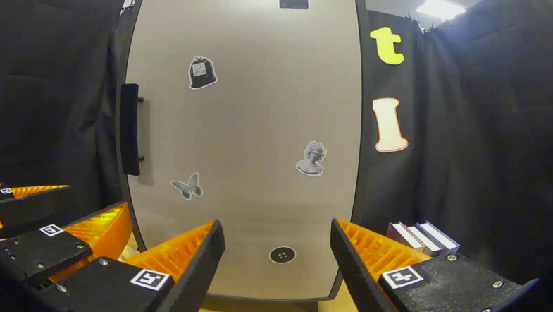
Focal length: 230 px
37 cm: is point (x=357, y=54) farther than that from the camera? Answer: no
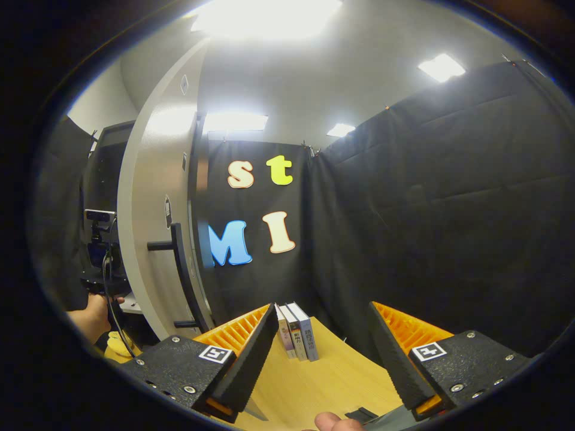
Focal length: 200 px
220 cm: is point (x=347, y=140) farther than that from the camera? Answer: no
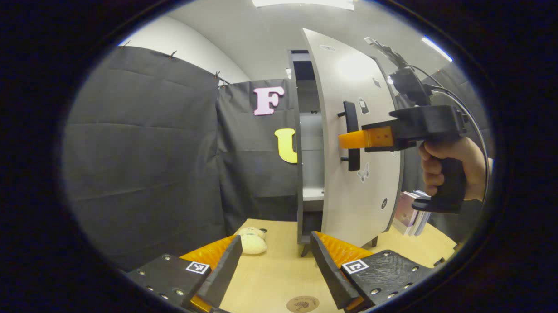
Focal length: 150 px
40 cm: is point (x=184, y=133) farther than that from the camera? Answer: yes
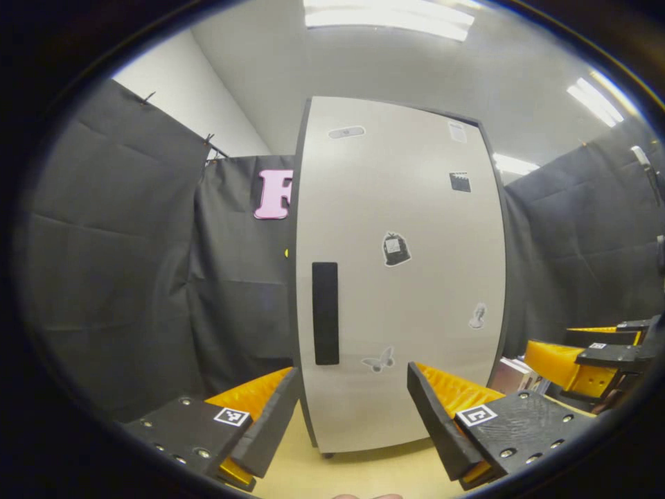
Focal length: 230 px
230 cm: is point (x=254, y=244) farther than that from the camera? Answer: no
